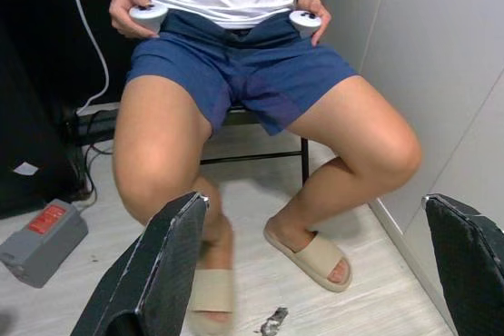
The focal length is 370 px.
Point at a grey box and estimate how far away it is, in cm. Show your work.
Pixel: (40, 240)
Edge pixels: (27, 224), (64, 260)
Span in the image = sqrt((64 - 27)^2 + (260 - 224)^2) = 52 px
Actual span: about 12.0 cm
Depth = focal length * actual span / span in the image = 370 * 12.0 / 52 = 85.4 cm
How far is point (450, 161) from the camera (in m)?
0.776
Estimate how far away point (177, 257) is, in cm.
8.8
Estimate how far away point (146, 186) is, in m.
0.511
